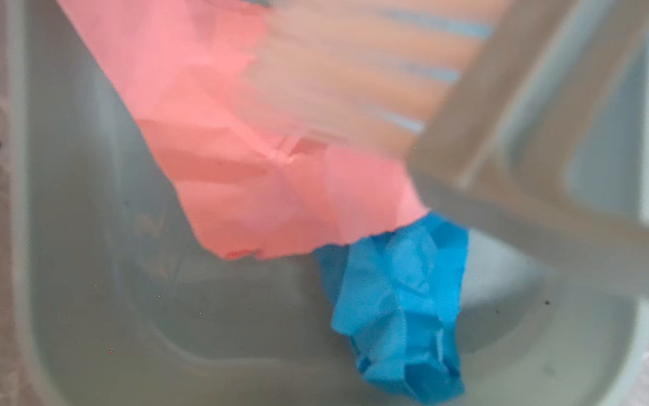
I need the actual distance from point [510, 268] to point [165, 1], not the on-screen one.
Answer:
9.7 cm.
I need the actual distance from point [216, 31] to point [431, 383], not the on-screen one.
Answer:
8.6 cm.
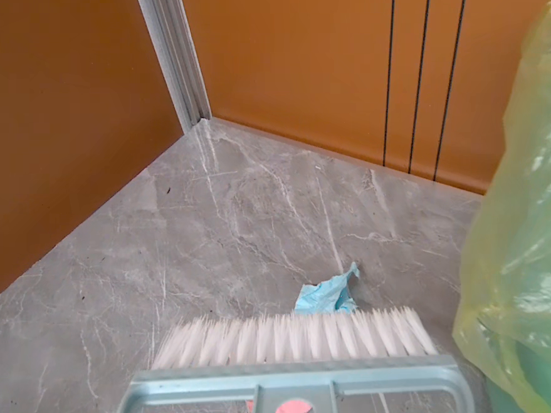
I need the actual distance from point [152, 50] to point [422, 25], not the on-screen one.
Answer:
39.7 cm.
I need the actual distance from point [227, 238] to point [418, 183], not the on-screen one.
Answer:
24.9 cm.
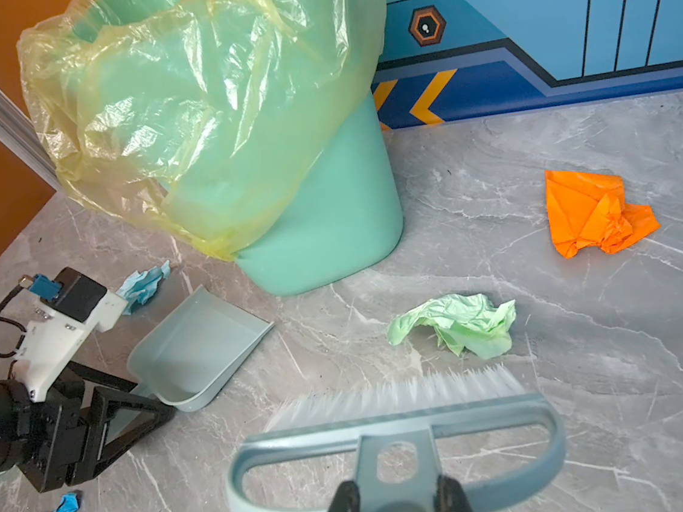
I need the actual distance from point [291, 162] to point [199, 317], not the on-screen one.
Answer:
26.4 cm.
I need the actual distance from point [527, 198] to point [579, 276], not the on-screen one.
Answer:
10.9 cm.
